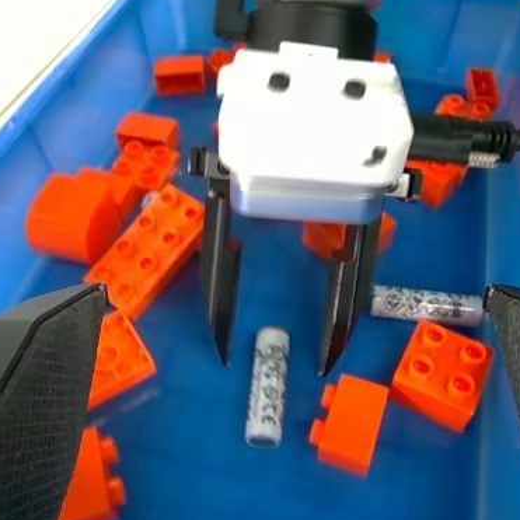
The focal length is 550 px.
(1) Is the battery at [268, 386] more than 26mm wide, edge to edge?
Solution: nope
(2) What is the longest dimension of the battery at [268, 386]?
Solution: roughly 45mm
